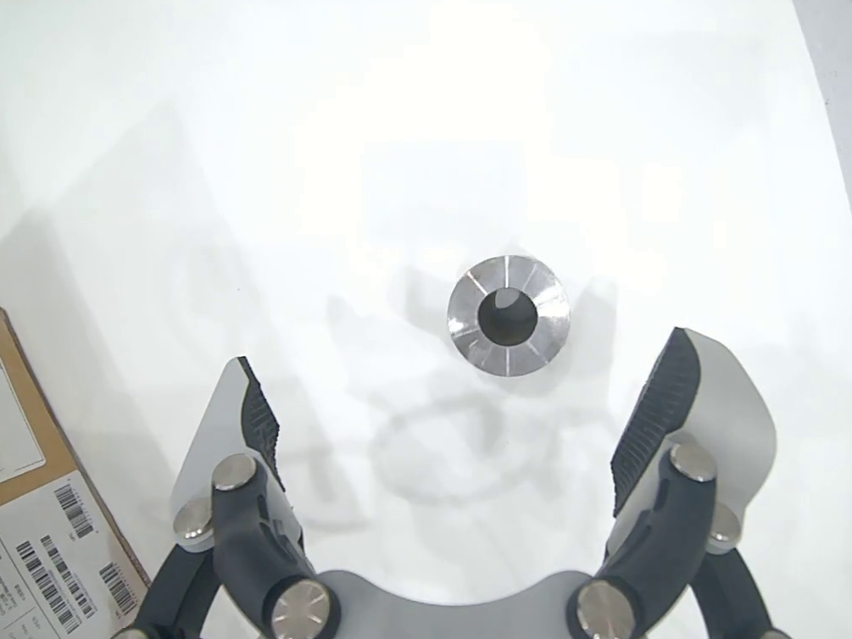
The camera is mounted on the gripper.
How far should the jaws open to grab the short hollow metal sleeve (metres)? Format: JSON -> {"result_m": 0.038}
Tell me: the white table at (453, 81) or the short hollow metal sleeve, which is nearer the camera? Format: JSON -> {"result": "short hollow metal sleeve"}
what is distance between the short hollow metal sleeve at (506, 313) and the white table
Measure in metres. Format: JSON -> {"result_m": 0.100}
